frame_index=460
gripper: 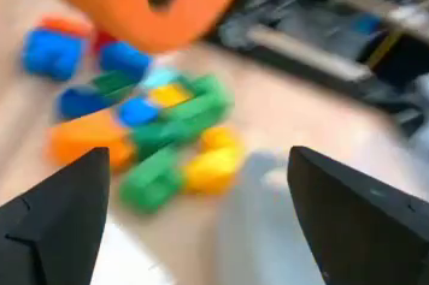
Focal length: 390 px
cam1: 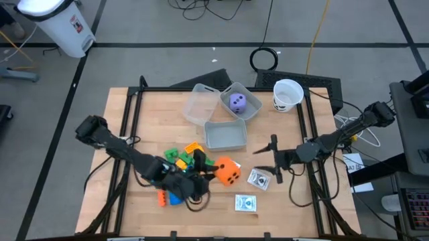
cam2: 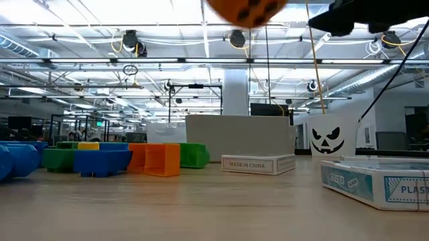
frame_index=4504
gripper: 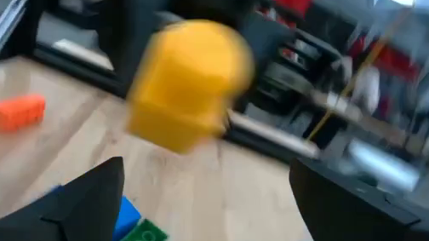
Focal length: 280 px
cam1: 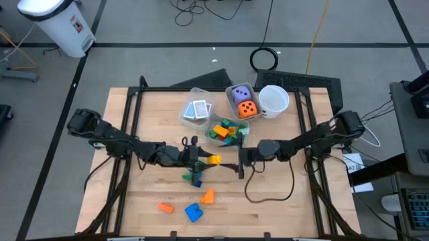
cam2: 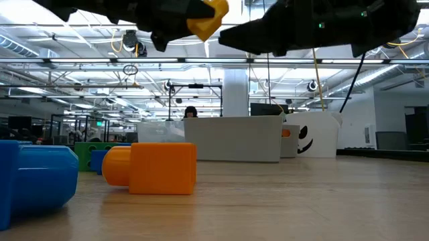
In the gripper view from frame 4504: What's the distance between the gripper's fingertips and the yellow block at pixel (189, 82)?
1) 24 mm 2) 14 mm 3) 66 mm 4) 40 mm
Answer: 4
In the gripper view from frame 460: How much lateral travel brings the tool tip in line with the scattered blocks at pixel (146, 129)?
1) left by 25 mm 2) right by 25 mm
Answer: 1
